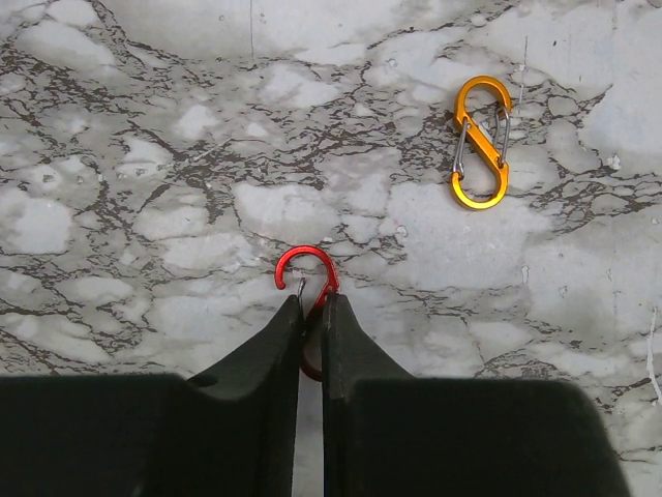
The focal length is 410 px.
depth of point <464, 125>

The photo places point <464, 125> at a depth of 15.2 cm.

How far off is point <109, 361> from whoever took this picture?

Point <109, 361> is at a depth of 15.0 cm.

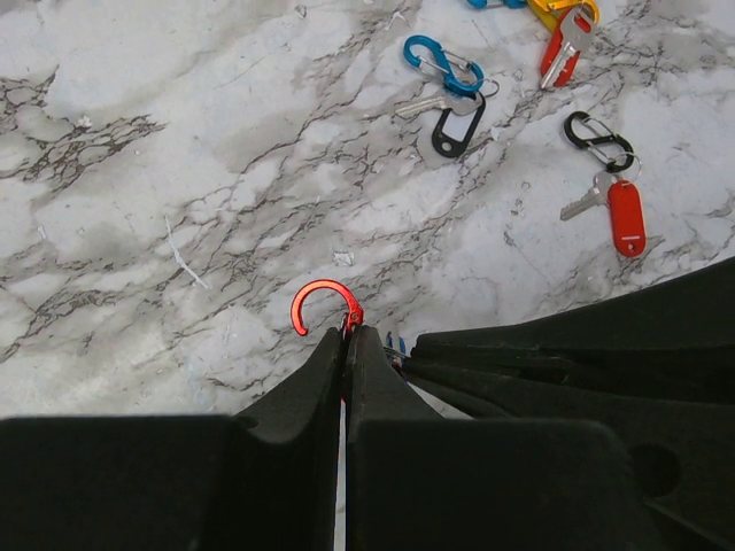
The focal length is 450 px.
depth of point <523, 21>

The photo places point <523, 21> at a depth of 28.6 cm.

How far off is point <351, 282> from whoever took this picture?

Point <351, 282> is at a depth of 24.4 cm.

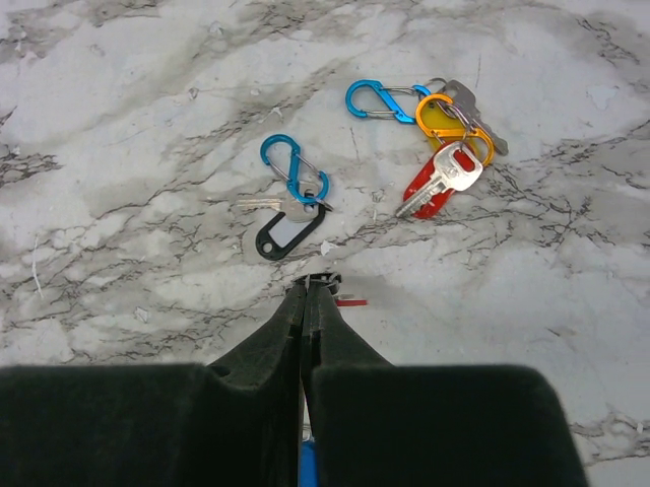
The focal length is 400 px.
depth of point <27, 212>

The photo places point <27, 212> at a depth of 26.6 cm.

How far off is point <485, 312> from whoever took this picture?

Point <485, 312> is at a depth of 22.1 cm.

